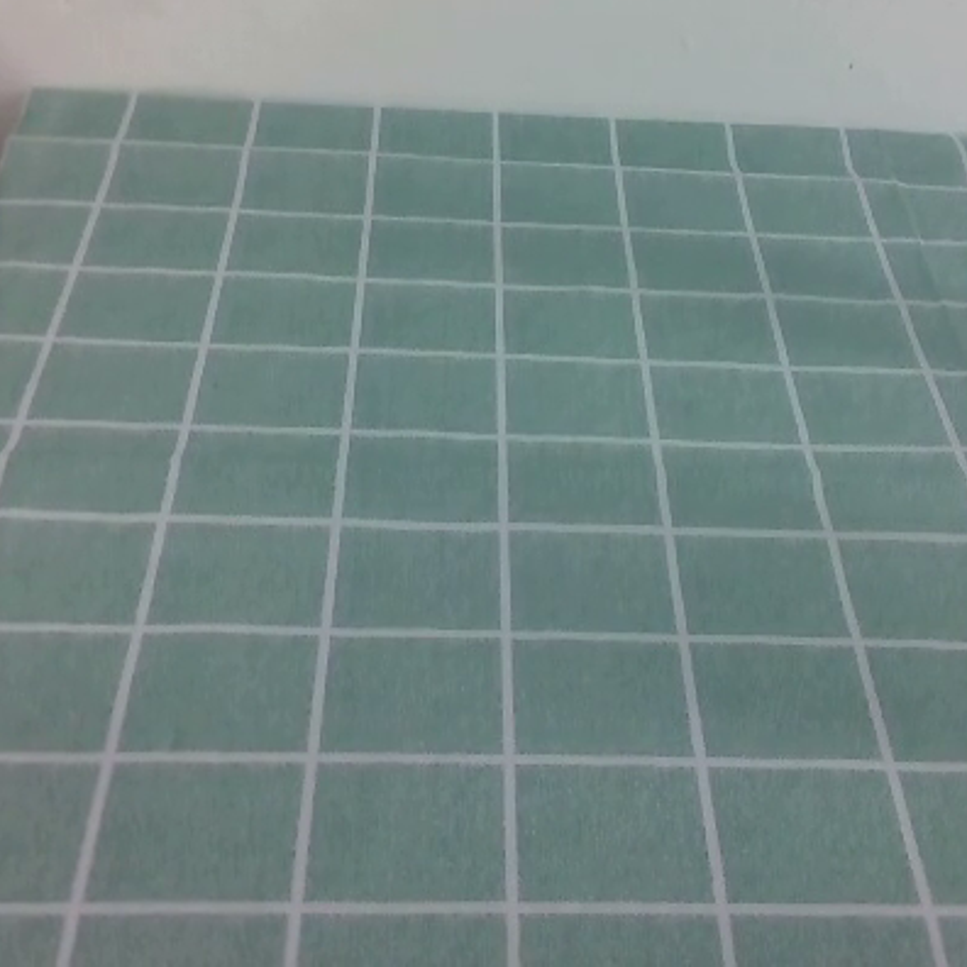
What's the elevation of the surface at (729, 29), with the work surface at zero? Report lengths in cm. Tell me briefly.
The surface at (729, 29) is 4.3 cm above the work surface.

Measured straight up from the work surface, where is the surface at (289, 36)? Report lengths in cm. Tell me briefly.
Relative to the work surface, the height of the surface at (289, 36) is 2.8 cm.

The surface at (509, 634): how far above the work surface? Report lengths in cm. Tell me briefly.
The surface at (509, 634) is 0.0 cm above the work surface.

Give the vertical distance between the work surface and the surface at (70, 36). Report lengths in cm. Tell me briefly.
The surface at (70, 36) is 2.2 cm above the work surface.

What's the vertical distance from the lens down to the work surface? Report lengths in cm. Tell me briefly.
The lens's height over the work surface is 31.2 cm.

